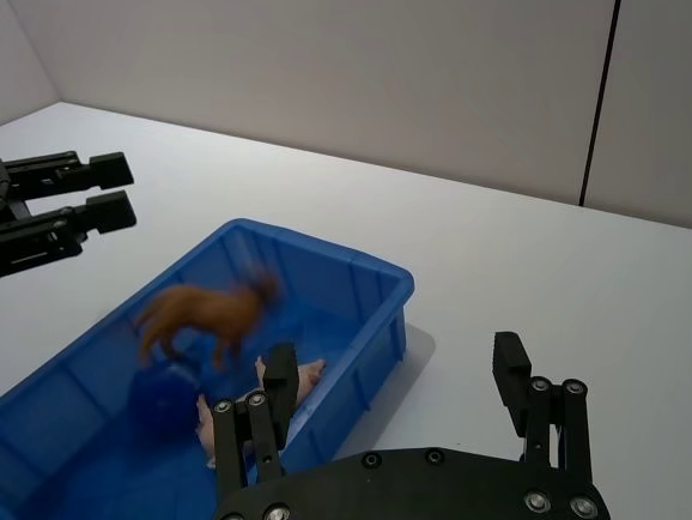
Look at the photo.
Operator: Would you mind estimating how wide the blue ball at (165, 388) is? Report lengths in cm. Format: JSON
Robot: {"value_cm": 4.6}
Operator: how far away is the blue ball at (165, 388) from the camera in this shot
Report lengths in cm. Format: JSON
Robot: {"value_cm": 31.8}
